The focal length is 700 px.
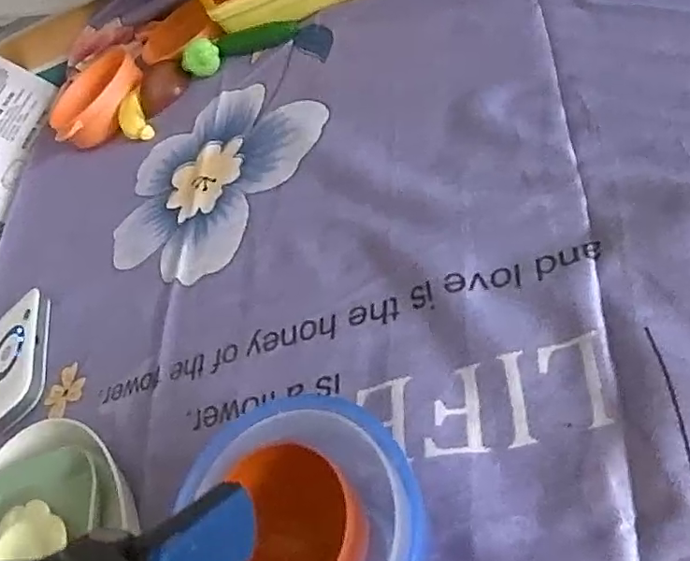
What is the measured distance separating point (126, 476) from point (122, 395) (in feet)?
0.170

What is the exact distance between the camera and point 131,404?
1.206ft

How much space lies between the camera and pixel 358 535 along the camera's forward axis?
21.5cm

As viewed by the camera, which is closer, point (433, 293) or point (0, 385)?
point (433, 293)

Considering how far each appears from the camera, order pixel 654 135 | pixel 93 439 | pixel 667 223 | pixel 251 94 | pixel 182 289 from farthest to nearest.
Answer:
1. pixel 251 94
2. pixel 182 289
3. pixel 93 439
4. pixel 654 135
5. pixel 667 223

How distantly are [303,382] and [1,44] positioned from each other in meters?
0.665

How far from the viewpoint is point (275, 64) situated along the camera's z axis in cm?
49.3

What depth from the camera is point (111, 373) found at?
0.394 metres

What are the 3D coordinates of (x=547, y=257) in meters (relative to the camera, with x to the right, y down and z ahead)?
(0.084, -0.010, 0.283)

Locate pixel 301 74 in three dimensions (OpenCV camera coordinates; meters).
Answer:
(-0.033, -0.142, 0.467)

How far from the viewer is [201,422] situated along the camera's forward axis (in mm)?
332

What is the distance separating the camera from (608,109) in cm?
31.2

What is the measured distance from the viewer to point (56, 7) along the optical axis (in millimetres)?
628

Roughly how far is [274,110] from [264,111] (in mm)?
11

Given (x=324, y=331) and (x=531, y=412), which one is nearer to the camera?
(x=531, y=412)

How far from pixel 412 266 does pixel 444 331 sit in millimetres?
40

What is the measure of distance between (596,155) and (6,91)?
0.685m

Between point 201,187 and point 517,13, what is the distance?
0.743 feet

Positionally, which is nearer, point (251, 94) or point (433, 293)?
point (433, 293)

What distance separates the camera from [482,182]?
12.78 inches

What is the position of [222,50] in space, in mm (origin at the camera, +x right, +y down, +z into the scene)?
(-103, -184, 533)

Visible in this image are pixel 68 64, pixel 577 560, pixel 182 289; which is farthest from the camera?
pixel 68 64

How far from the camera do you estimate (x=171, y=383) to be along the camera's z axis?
1.179 feet
